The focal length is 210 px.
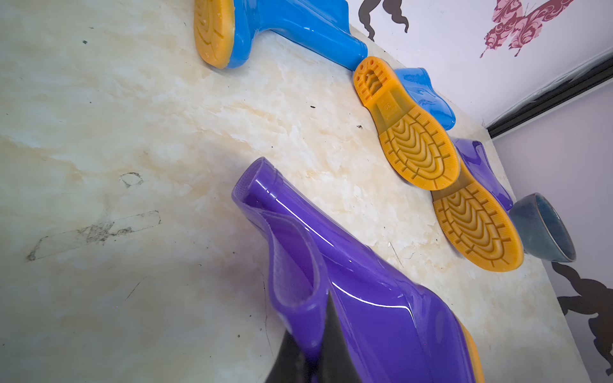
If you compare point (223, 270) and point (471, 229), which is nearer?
point (223, 270)

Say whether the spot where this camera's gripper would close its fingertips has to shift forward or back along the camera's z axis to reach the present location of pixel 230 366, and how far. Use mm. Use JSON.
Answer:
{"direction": "forward", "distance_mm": 62}

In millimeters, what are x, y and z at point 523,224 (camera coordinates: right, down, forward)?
(462, 79, 456)

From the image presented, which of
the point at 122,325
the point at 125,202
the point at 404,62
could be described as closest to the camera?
the point at 122,325

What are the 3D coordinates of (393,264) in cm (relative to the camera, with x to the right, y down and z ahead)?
(11.1, 9.7, 27.8)

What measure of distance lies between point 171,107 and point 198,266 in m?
0.146

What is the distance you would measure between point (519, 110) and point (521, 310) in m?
0.628

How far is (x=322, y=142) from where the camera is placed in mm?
300

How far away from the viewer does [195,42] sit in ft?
0.838

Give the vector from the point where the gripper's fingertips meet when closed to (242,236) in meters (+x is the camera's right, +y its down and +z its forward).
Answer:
(-0.060, -0.006, 0.102)

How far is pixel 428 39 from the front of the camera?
0.565 metres

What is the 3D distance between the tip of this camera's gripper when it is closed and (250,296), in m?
0.107

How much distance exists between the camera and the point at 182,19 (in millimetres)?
260

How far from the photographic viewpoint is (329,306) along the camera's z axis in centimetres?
8.5

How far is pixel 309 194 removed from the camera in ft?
0.835

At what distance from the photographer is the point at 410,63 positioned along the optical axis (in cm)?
61.6

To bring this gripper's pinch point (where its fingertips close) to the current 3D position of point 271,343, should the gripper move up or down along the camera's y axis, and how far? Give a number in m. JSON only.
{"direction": "down", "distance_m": 0.072}

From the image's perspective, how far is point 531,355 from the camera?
1.138ft

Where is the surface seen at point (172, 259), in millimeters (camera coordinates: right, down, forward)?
(-105, 54, 165)

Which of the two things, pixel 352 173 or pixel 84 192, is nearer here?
pixel 84 192

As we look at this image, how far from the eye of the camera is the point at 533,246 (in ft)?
1.484

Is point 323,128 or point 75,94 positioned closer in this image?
point 75,94

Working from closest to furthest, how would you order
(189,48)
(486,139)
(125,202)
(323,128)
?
(125,202)
(189,48)
(323,128)
(486,139)

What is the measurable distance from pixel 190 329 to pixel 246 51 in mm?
240

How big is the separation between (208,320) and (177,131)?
0.158 meters

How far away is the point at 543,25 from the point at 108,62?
877 millimetres

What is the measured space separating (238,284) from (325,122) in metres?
0.232
